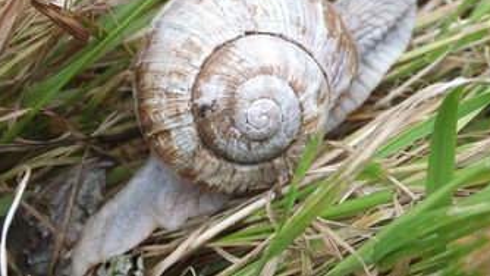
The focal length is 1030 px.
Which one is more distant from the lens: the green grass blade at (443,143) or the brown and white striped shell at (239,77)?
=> The brown and white striped shell.
